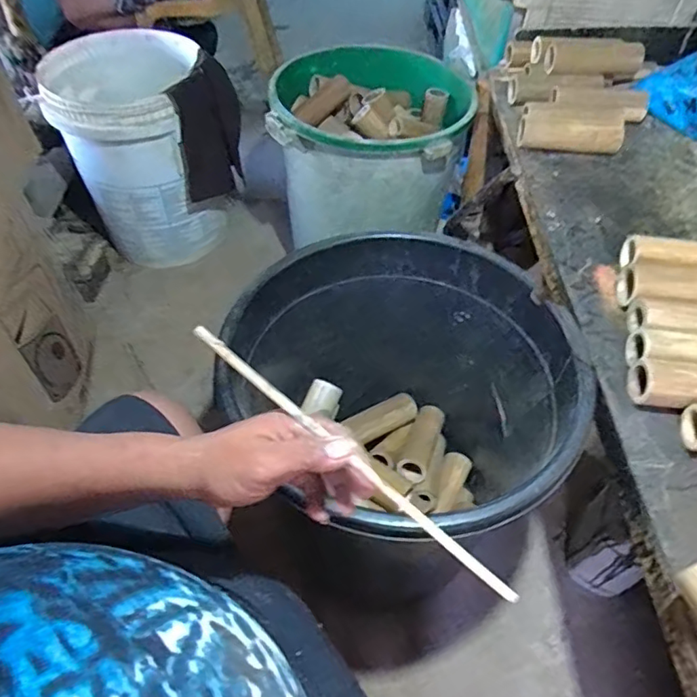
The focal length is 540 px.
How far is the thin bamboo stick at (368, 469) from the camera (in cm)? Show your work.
Edge pixels: (195, 327), (516, 601)
Real size ≈ 29.5 cm
Apparent size = √((516 - 195)² + (601 - 327)²) = 422 px
Distance = focal length × real size / apparent size = 540 × 29.5 / 422 = 37.7 cm
